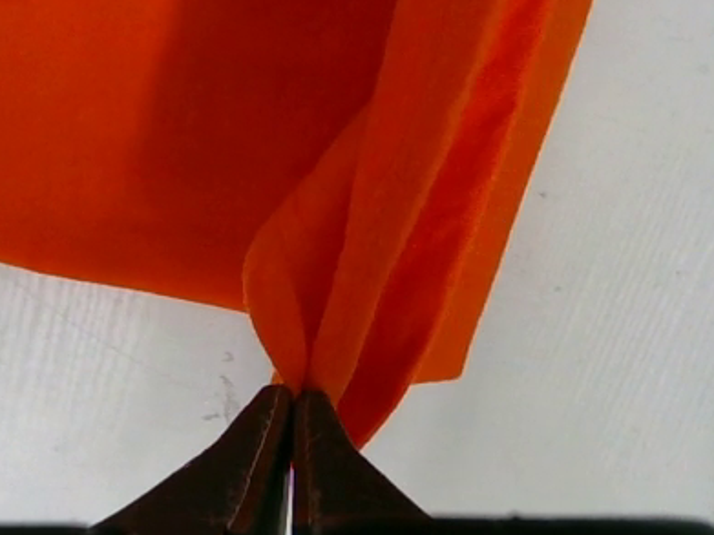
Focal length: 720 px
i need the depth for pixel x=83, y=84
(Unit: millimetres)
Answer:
225 millimetres
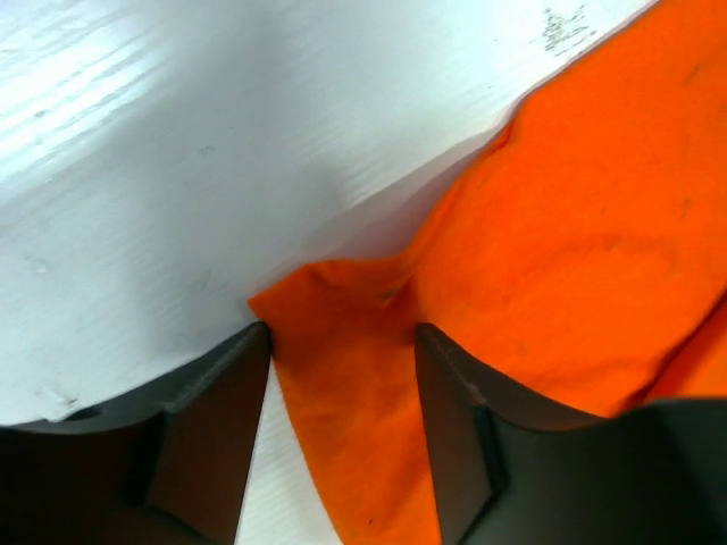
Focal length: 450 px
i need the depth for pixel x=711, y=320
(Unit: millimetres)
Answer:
204 millimetres
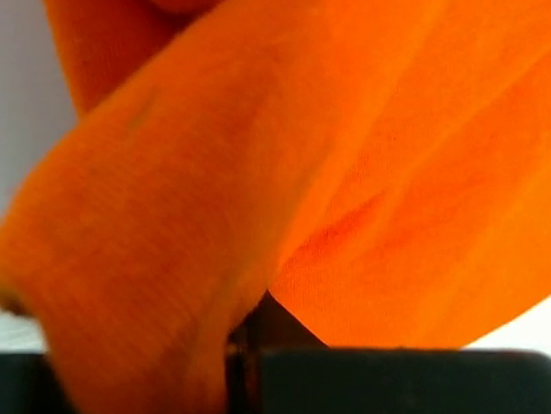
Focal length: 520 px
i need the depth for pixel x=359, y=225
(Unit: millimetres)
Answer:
163 millimetres
